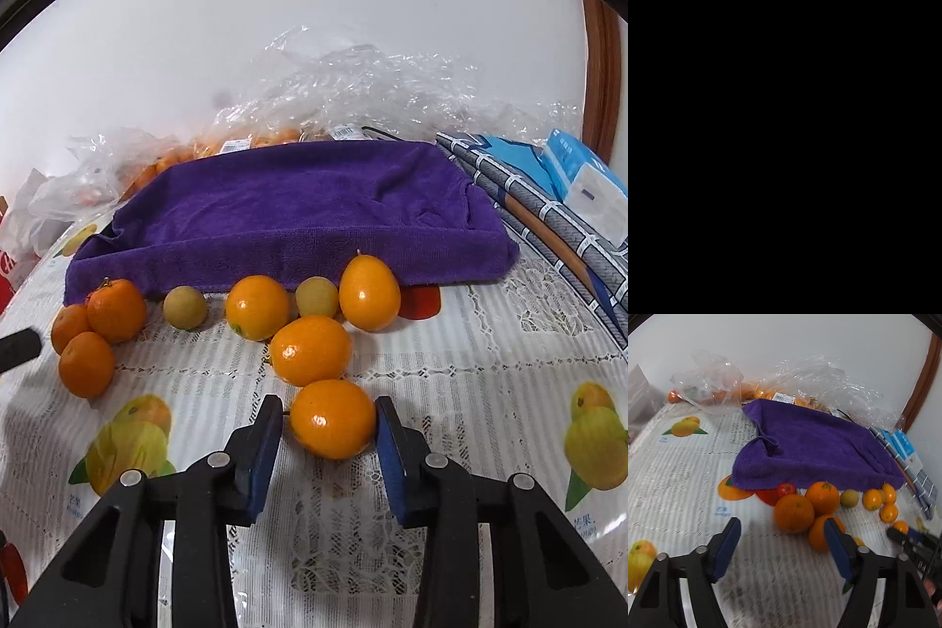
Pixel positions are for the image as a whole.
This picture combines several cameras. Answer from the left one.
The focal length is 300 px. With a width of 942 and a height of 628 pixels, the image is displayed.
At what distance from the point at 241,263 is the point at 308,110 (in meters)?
0.33

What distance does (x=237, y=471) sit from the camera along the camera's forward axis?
0.07m

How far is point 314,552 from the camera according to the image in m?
0.09

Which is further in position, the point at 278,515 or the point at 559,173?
the point at 559,173

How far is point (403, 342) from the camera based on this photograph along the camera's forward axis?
15.1cm

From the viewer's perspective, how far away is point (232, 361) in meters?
0.15

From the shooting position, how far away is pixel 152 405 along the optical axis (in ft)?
0.46

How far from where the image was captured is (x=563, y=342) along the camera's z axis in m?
0.13

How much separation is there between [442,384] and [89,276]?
26.0 cm

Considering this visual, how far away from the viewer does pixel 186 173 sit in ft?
1.05

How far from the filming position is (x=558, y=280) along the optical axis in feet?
0.55

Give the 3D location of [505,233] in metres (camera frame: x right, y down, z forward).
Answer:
(0.117, -0.051, 0.152)

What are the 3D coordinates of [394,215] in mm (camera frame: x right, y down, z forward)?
(62, -78, 219)

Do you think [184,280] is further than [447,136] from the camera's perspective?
No

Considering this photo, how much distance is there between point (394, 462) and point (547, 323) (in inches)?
5.75

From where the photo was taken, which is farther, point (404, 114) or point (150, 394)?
point (404, 114)

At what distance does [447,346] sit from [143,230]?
29.6 cm
